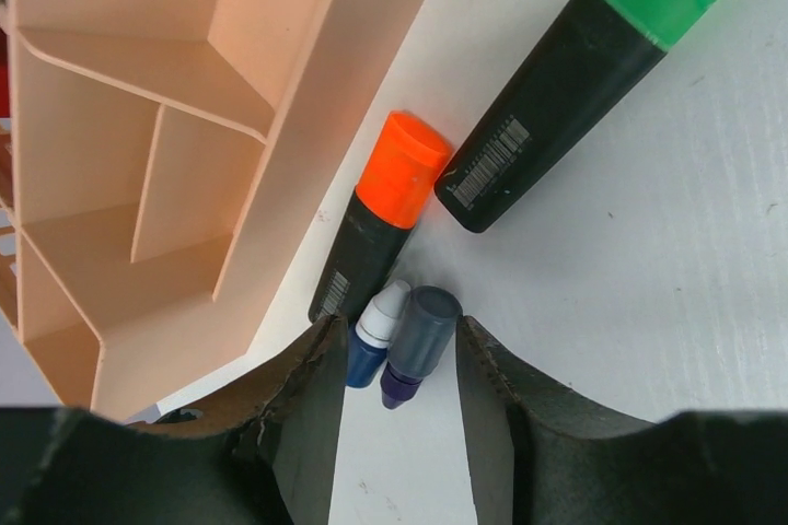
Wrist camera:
Compared with the fingertips, the orange-capped highlighter located at (379, 219) sits off to the side by 0.3 inches to the left.
The straight-line distance between the gripper tips and the grey cap located at (417, 339) is 0.9 inches.
The approach-axis offset between the TCP and the white cap located at (373, 334) is 0.7 inches.
Aligning the TCP with the white cap located at (373, 334) requires a shift to the left.
The along-axis distance from the fingertips to the orange-capped highlighter located at (379, 219) works out to 1.5 inches.
